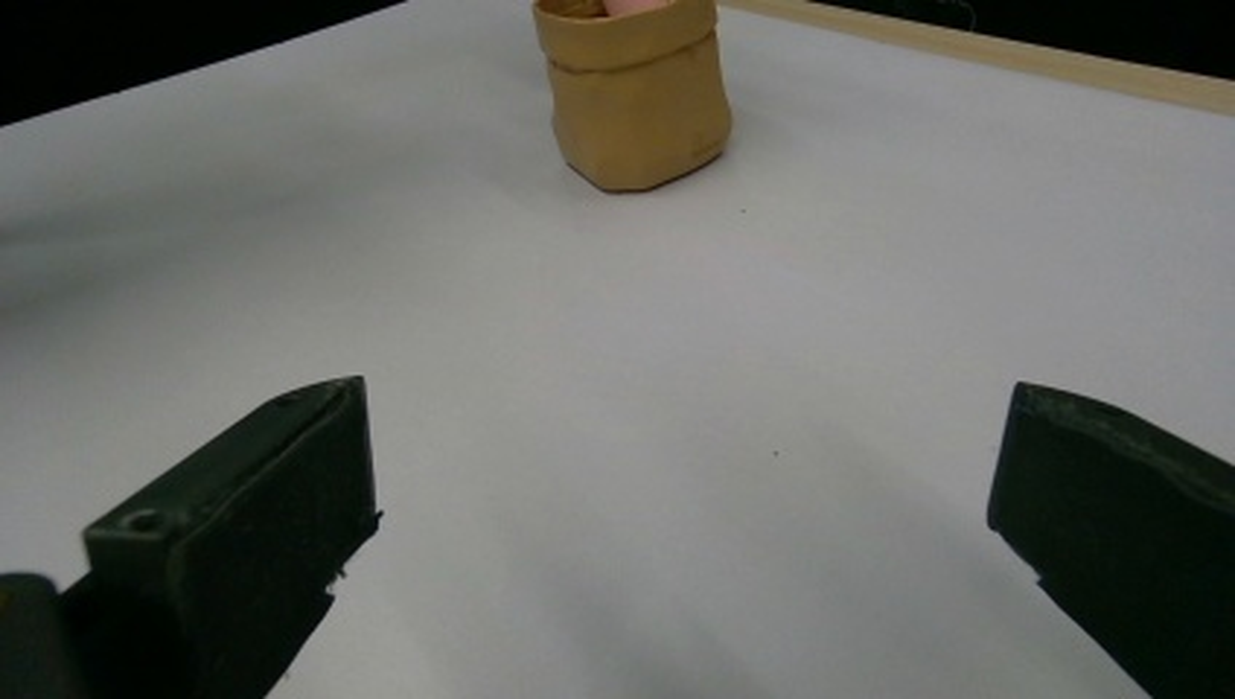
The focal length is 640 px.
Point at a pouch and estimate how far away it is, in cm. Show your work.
Location: (642, 100)
Endpoints: (553, 101), (720, 77)
Span in the image = √((720 - 553)² + (101 - 77)²) = 169 px
True span ≈ 7.4 cm
Distance from the camera = focal length × true span / span in the image = 640 × 7.4 / 169 = 28.0 cm
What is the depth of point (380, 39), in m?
0.496
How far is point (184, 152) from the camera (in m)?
0.385
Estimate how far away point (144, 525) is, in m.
0.056
